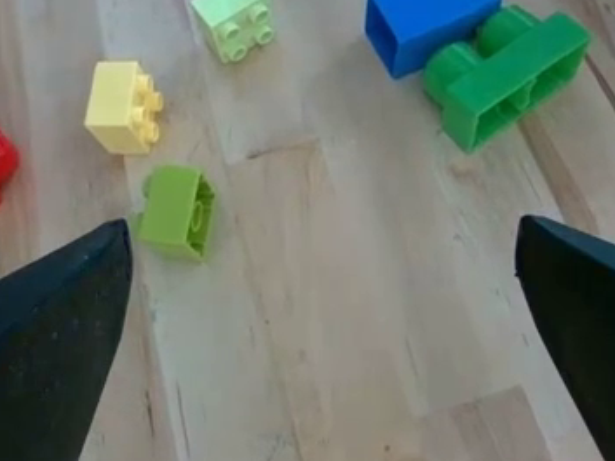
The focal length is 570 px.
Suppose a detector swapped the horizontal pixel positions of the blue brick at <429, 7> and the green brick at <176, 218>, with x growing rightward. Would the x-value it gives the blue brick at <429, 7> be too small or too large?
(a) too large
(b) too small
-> (b)
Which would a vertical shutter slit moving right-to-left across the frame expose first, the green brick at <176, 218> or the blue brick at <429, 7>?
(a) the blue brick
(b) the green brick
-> (a)
